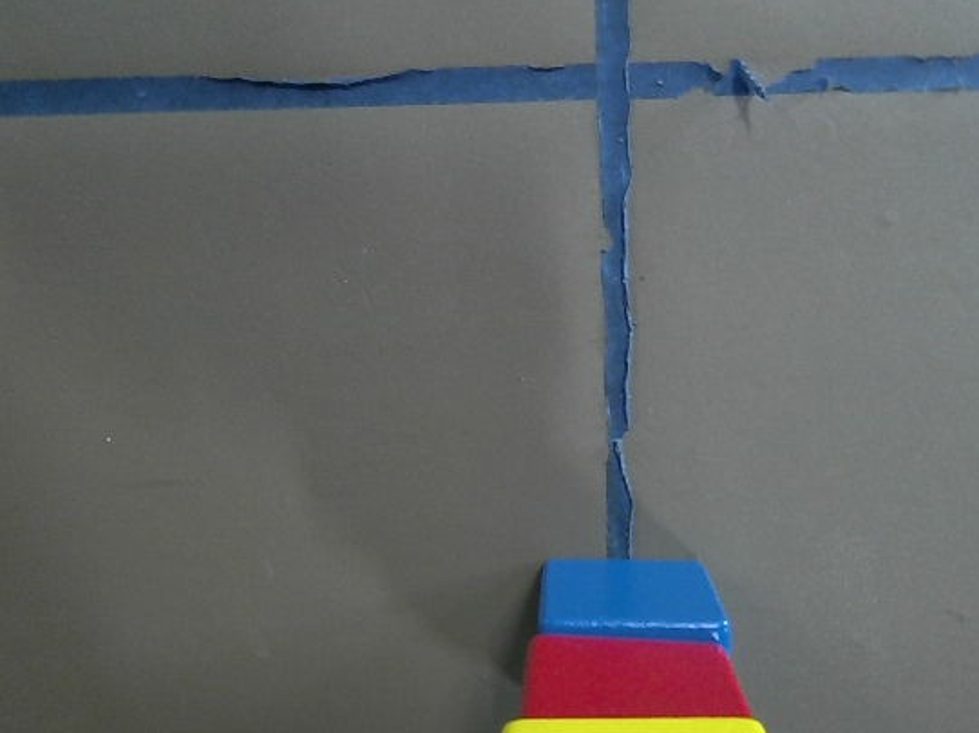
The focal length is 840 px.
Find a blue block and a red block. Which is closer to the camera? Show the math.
Blue block: at (630, 599), depth ≈ 23.0 cm
Red block: at (637, 675), depth ≈ 19.4 cm
Depths: 19.4 < 23.0
Closer: red block
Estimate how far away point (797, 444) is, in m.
0.259
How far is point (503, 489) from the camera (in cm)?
26.0
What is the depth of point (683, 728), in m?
0.164
